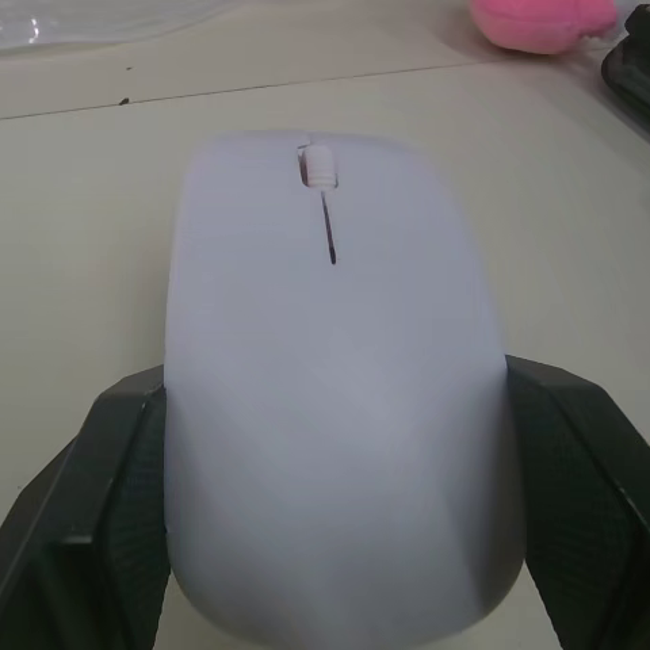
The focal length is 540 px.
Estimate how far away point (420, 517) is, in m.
0.075
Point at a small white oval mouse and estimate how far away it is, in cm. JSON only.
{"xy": [344, 513], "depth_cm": 7.4}
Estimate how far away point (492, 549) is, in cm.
7.7
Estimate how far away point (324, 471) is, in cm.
7.5
